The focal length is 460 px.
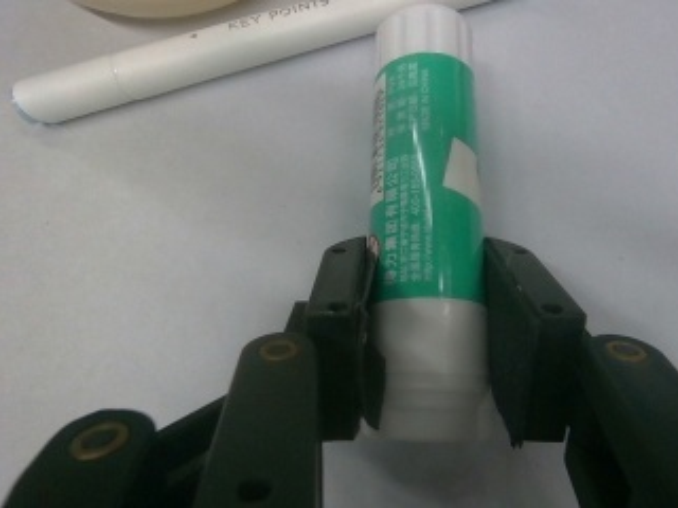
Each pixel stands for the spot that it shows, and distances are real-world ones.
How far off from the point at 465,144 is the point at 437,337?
0.124ft

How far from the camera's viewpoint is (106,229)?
0.414 feet

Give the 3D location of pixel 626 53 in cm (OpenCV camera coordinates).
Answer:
(8.2, -5.7, 12.4)

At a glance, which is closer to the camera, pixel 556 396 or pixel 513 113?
pixel 556 396

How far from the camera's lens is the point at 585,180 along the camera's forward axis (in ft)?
0.378

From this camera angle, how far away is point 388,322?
0.085 metres

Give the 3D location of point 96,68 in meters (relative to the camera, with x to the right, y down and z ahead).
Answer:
(-0.064, -0.049, 0.128)

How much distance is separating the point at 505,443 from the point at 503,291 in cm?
3.5

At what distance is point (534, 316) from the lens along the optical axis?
0.071 m

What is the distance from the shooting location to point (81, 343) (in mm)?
118

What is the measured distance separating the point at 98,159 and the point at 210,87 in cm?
3.7

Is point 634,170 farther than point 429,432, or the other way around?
point 634,170

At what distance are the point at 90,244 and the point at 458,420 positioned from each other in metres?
0.102

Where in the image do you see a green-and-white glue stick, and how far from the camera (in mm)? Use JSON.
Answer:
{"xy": [424, 180], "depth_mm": 86}

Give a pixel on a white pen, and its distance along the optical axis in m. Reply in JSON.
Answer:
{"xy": [238, 53], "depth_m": 0.128}

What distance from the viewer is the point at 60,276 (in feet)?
0.407

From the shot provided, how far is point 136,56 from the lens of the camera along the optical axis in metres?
0.128

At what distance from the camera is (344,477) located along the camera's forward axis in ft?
0.328

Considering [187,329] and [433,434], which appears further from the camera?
[187,329]
